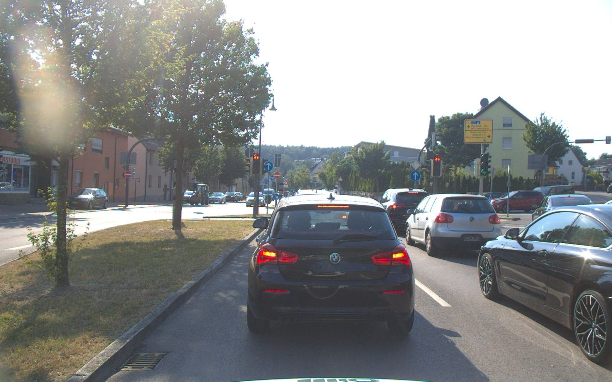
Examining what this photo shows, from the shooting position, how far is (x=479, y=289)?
8.13m

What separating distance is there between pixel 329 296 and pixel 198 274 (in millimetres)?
4024

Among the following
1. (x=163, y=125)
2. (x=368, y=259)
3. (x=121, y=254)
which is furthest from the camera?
(x=163, y=125)

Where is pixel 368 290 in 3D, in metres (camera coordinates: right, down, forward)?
(0.54, 0.92, 4.82)

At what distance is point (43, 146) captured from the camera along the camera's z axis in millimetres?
31378

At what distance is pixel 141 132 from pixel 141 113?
862mm

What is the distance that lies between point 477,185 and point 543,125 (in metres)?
10.7

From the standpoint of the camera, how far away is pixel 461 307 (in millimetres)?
6834

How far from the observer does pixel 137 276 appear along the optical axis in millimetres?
8117

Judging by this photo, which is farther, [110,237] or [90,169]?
[90,169]

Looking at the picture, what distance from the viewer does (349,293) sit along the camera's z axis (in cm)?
490

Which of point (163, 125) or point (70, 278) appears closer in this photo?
point (70, 278)

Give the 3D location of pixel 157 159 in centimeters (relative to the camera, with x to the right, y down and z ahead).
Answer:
(-1933, -337, 6482)

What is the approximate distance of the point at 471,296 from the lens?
7.62 meters

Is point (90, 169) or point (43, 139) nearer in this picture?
point (43, 139)

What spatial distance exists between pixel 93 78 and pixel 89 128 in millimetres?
1102

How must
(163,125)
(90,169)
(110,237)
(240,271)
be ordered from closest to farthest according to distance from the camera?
(240,271) < (110,237) < (163,125) < (90,169)

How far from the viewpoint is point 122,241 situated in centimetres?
1361

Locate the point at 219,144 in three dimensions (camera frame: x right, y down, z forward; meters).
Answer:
(-3.14, -1.43, 17.65)

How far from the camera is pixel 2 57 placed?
5.66m

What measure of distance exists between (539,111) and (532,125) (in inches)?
89.3

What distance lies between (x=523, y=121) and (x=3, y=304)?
70.9 m

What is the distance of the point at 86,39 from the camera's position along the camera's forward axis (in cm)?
592
